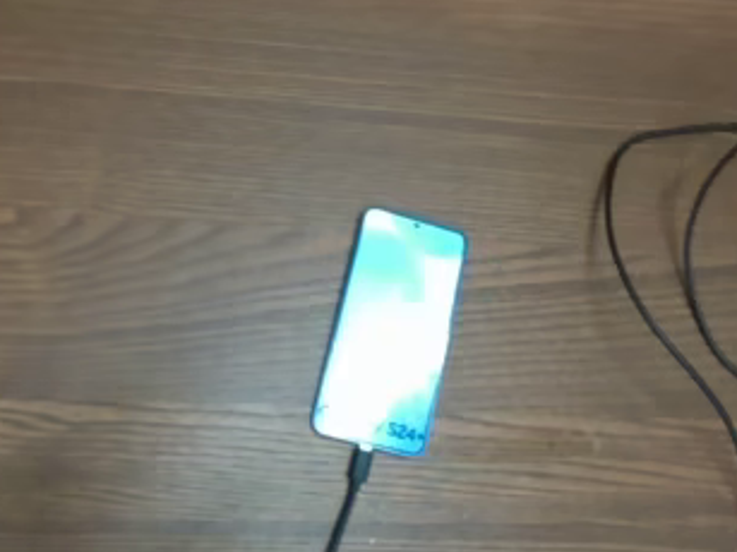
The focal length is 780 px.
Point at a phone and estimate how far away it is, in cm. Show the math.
Pixel: (375, 402)
Edge pixels: (366, 444), (423, 218)
Size in pixels = sqrt((423 - 366)**2 + (444 - 218)**2) = 233 px
Real size ~ 15.8 cm
Distance from the camera = focal length * real size / size in pixels = 780 * 15.8 / 233 = 52.9 cm
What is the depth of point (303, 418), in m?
0.504
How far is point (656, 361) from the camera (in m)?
0.554
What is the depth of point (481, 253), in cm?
54.6
